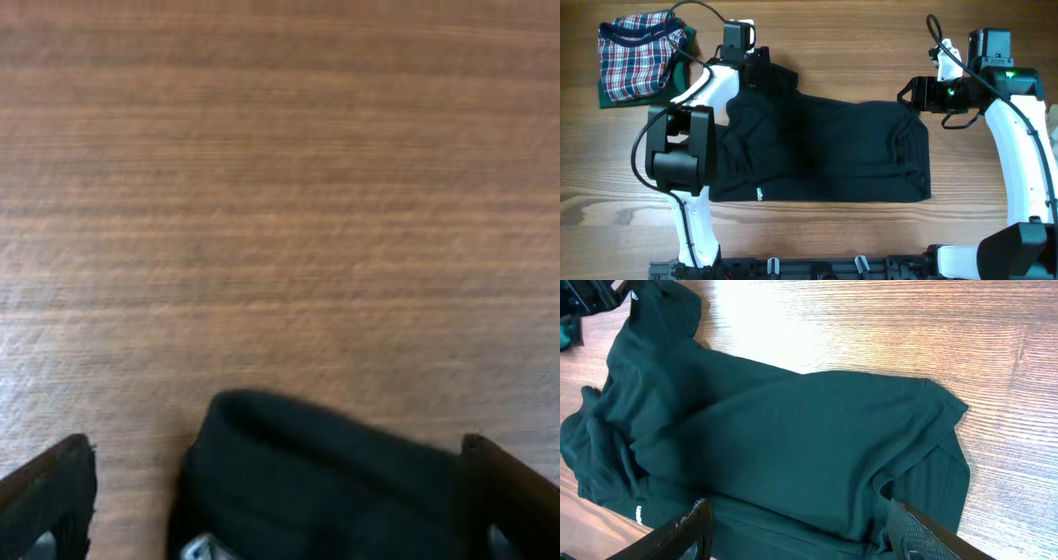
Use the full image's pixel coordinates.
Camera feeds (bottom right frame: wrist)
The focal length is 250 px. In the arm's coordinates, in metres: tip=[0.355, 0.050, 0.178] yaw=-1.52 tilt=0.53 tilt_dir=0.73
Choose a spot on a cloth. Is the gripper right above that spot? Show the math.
Cloth: at (792, 436)
Spot straight below the gripper: (867, 447)
Error right in the picture ≈ -0.088 m
Error up in the picture ≈ 0.009 m
Picture right, in the arm's axes = (cos(yaw), sin(yaw)) = (cos(-1.52), sin(-1.52)) = (0.051, -0.999)
Picture up, in the arm's axes = (-sin(yaw), cos(yaw)) = (0.999, 0.051)
Move = error right · picture right + error up · picture up = -0.088 · (0.051, -0.999) + 0.009 · (0.999, 0.051) = (0.005, 0.088) m
Target = tip + move = (0.355, 0.050) + (0.005, 0.088) = (0.360, 0.138) m
Distance to move = √(0.005² + 0.088²) = 0.088 m
Lined up (within 0.02 m)? 0.088 ≥ 0.02, so no
